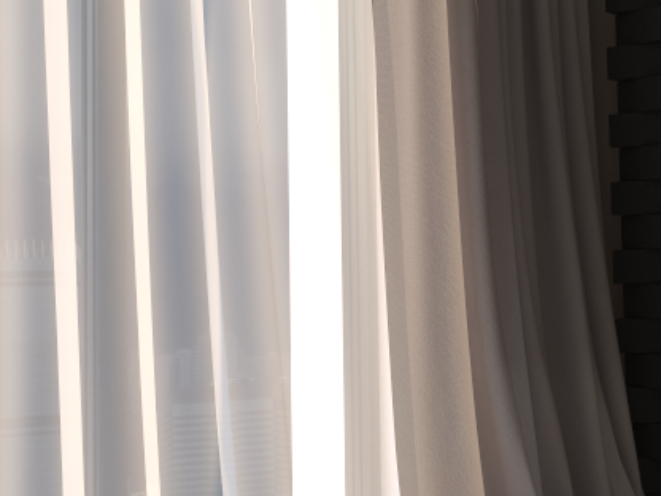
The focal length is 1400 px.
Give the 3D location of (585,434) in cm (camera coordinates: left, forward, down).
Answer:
(-68, 377, 51)

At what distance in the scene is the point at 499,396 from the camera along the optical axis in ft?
11.5

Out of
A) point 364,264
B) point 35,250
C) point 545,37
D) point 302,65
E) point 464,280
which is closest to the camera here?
point 35,250

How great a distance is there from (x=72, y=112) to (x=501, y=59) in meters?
1.38

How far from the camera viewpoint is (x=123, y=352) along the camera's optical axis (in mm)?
2722

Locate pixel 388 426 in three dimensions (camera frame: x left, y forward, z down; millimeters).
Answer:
(-142, 3434, 427)

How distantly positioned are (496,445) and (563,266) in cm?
56

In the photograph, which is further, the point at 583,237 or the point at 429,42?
the point at 583,237

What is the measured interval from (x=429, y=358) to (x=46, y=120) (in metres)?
1.26

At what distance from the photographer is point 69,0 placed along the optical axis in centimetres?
271

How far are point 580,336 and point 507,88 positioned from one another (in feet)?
2.30

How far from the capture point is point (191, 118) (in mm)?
2855

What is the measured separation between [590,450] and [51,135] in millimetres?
1827

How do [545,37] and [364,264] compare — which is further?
[545,37]

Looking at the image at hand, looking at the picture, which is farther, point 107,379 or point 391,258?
point 391,258

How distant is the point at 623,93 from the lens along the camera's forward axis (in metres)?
4.03

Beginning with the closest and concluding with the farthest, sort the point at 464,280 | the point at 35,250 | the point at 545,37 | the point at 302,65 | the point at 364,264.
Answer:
1. the point at 35,250
2. the point at 302,65
3. the point at 364,264
4. the point at 464,280
5. the point at 545,37

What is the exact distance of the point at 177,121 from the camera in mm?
2859

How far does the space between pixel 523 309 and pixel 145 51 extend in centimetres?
132

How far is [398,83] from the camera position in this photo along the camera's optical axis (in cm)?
341

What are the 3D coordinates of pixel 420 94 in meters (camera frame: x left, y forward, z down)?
(-0.22, 3.48, -0.38)

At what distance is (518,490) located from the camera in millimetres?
3520

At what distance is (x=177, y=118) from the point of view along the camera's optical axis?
286 cm
